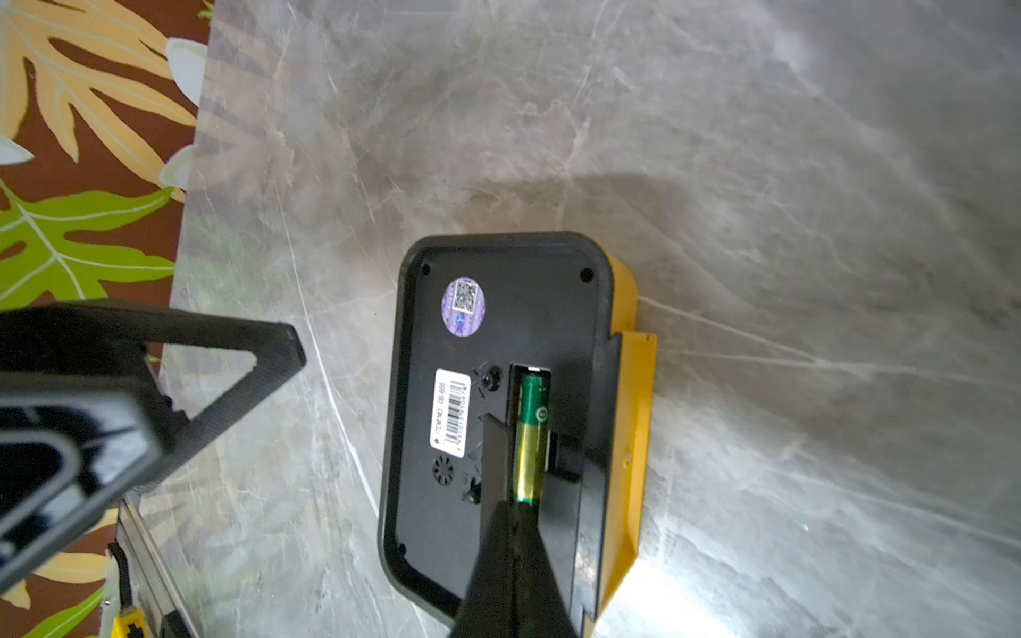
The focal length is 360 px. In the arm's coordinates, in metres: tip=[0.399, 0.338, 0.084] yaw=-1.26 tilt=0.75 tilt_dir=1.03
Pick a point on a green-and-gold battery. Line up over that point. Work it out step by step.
Green-and-gold battery: pixel (528, 436)
Spot straight below the gripper: (559, 483)
Gap right in the picture ≈ -0.012 m
Gap up in the picture ≈ 0.013 m
Picture right, in the arm's axes = (cos(yaw), sin(yaw)) = (cos(-1.26), sin(-1.26)) = (0.306, -0.952)
Picture up, in the arm's axes = (-sin(yaw), cos(yaw)) = (0.952, 0.306)
Move = gap right * picture right + gap up * picture up = -0.012 * (0.306, -0.952) + 0.013 * (0.952, 0.306) = (0.009, 0.015) m
New position = tip + move = (0.399, 0.338) + (0.009, 0.015) = (0.408, 0.353) m
Length of the move = sqrt(0.009^2 + 0.015^2) = 0.017 m
Already lined up (within 0.02 m)? 0.017 < 0.02, so yes
